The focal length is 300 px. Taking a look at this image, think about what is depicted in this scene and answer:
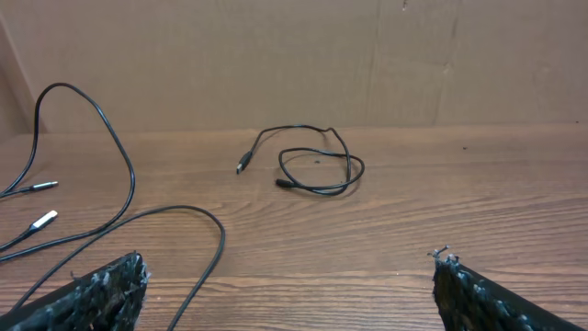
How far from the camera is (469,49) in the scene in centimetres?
55.6

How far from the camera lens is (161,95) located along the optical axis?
59.2 cm

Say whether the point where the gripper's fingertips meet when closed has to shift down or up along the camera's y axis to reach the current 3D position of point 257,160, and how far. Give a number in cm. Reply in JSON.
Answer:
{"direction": "up", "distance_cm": 4.3}

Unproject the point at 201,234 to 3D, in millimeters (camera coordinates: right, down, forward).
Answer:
(-110, 81, 352)

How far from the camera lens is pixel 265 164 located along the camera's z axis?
19.42 inches

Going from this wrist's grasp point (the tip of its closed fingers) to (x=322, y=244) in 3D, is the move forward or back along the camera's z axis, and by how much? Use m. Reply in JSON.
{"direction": "forward", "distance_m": 0.240}

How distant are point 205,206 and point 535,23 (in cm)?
65.2

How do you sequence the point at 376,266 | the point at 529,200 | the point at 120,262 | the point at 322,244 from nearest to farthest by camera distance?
1. the point at 120,262
2. the point at 376,266
3. the point at 322,244
4. the point at 529,200

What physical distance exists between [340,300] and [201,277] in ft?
0.449

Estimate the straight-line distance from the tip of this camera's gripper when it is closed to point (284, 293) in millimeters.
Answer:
205

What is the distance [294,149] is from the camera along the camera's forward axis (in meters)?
0.535

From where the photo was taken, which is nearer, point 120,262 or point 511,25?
point 120,262

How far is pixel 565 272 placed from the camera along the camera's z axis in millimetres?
296

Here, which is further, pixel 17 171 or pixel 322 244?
pixel 17 171

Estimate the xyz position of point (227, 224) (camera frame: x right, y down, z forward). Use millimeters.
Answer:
(-83, 72, 368)

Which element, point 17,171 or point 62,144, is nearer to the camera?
point 17,171

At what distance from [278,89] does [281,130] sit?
0.081m

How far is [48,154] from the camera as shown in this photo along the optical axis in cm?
54.1

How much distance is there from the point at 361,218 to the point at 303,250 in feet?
0.298

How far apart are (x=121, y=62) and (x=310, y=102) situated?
36.9 centimetres

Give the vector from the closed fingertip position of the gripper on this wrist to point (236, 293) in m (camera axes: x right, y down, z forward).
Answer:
(-0.054, 0.087, 0.186)

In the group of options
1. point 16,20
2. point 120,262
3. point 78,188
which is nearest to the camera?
point 120,262

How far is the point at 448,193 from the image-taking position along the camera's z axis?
0.414 meters

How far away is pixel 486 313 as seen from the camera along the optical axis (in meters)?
0.071

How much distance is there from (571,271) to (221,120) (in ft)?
1.877

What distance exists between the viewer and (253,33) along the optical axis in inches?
21.26

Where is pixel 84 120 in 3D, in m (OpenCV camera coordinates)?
(-0.439, -0.094, 0.616)
